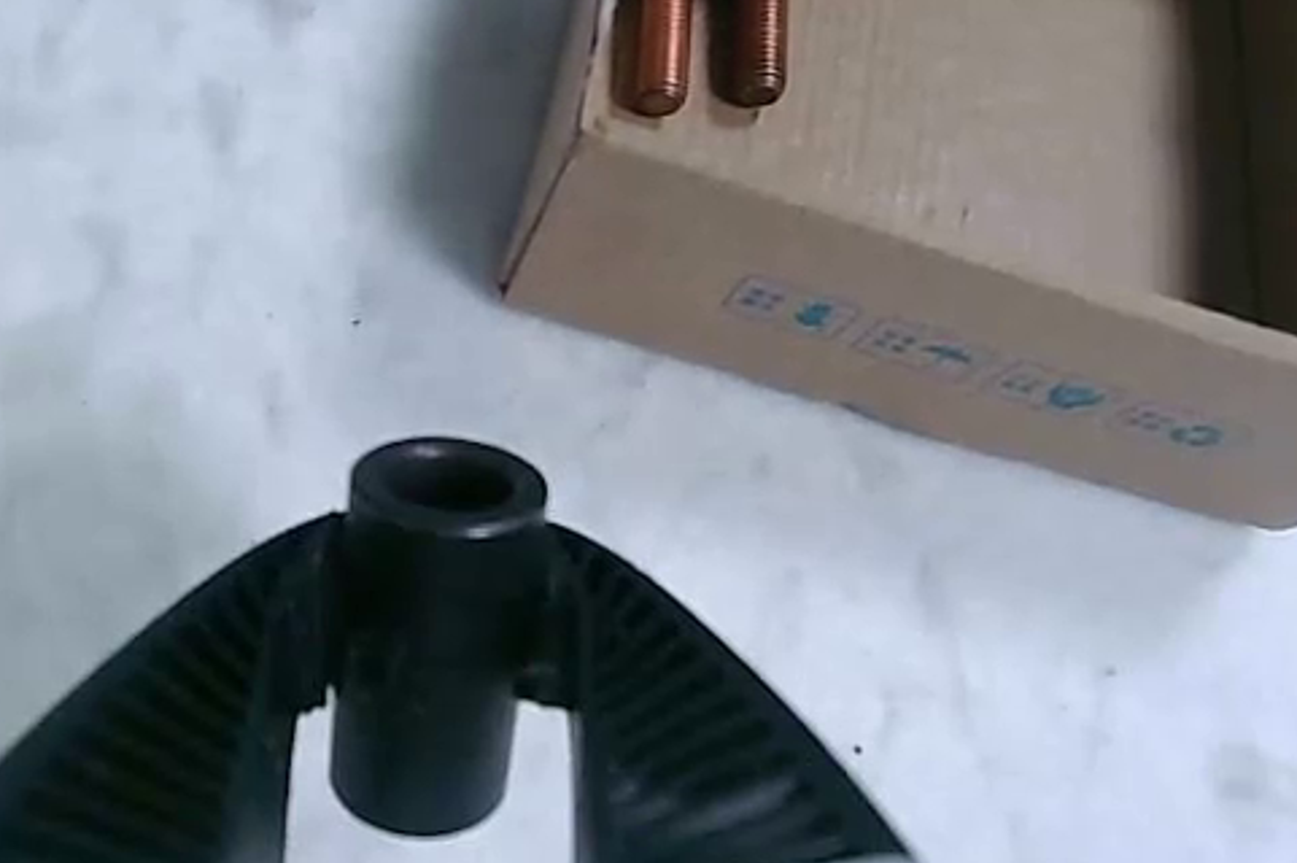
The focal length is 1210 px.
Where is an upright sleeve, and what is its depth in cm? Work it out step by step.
Pixel: (435, 635)
Edge pixels: (339, 634), (549, 639)
Span in pixels = √((549 - 339)² + (639 - 634)²) = 210 px
Physical span ≈ 2.2 cm
Depth = focal length · physical span / span in pixels = 1210 · 2.2 / 210 = 12.7 cm
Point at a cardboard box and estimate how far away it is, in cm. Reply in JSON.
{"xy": [885, 327], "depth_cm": 19.0}
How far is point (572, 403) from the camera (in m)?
0.207
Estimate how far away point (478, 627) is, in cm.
12.1
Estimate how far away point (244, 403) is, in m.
0.194
